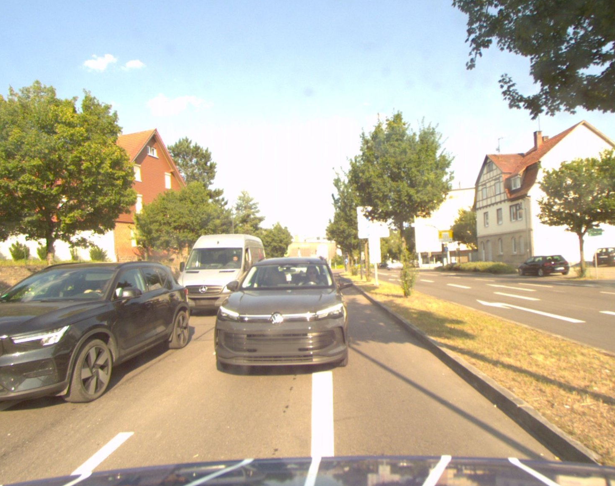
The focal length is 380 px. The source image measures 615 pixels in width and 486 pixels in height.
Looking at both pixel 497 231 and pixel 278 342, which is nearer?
pixel 278 342

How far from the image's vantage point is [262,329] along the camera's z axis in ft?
15.2

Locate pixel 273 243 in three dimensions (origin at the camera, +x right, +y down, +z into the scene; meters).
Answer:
(-4.26, 0.20, 49.91)

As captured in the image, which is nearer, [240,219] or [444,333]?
[444,333]

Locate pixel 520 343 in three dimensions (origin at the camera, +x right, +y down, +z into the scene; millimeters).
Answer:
(3701, 1734, 6422)

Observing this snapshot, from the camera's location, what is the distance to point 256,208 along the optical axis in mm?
53584

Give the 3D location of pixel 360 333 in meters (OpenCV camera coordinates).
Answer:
(1.24, 2.07, 8.64)

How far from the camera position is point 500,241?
3831cm

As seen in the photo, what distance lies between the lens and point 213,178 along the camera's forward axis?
4525 centimetres

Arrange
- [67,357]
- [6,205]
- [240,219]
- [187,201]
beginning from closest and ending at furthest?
[67,357] → [6,205] → [187,201] → [240,219]

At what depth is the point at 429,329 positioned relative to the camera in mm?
8046

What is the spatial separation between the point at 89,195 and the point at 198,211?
914 cm

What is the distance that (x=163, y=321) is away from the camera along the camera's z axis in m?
6.46

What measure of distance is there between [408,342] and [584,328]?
13.5 feet

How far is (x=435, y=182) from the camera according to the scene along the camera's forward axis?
12961 mm

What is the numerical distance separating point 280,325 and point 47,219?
15161 millimetres

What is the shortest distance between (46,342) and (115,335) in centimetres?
94

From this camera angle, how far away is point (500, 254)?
37932 mm

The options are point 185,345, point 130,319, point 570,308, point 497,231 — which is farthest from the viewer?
point 497,231

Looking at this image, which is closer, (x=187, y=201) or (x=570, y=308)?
(x=570, y=308)

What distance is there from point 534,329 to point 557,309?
146 inches

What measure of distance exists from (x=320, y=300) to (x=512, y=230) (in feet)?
117

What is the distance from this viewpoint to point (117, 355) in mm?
4941
